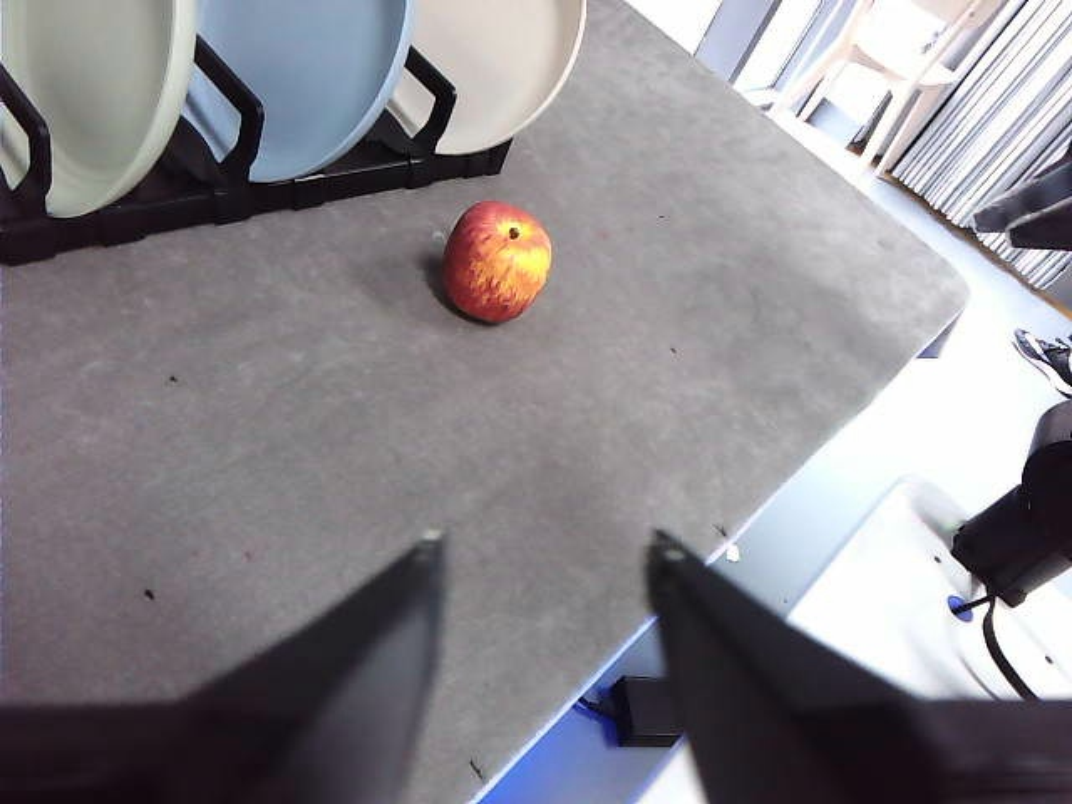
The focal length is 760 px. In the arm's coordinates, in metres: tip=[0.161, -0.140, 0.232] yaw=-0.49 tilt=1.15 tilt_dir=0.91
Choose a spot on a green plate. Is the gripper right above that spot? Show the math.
Green plate: pixel (86, 94)
Going straight down, the gripper lands: below the picture
Gap right in the picture ≈ -0.210 m
Gap up in the picture ≈ 0.341 m
Picture right, in the arm's axes = (cos(yaw), sin(yaw)) = (cos(-0.49), sin(-0.49)) = (0.882, -0.471)
Picture up, in the arm's axes = (-sin(yaw), cos(yaw)) = (0.471, 0.882)
Move = gap right × picture right + gap up × picture up = -0.210 × (0.882, -0.471) + 0.341 × (0.471, 0.882) = (-0.025, 0.400) m
Goal = tip + move = (0.161, -0.140) + (-0.025, 0.400) = (0.136, 0.260) m
Distance to move = √((-0.025)² + 0.400²) = 0.401 m
Lined up (within 0.02 m)? 0.401 ≥ 0.02, so no
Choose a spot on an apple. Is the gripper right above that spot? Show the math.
Apple: pixel (494, 258)
Going straight down, the gripper lands: below the picture
Gap right in the picture ≈ 0.029 m
Gap up in the picture ≈ 0.325 m
Picture right, in the arm's axes = (cos(yaw), sin(yaw)) = (cos(-0.49), sin(-0.49)) = (0.882, -0.471)
Picture up, in the arm's axes = (-sin(yaw), cos(yaw)) = (0.471, 0.882)
Move = gap right × picture right + gap up × picture up = 0.029 × (0.882, -0.471) + 0.325 × (0.471, 0.882) = (0.179, 0.273) m
Goal = tip + move = (0.161, -0.140) + (0.179, 0.273) = (0.340, 0.133) m
Distance to move = √(0.179² + 0.273²) = 0.326 m
Lined up (within 0.02 m)? 0.326 ≥ 0.02, so no
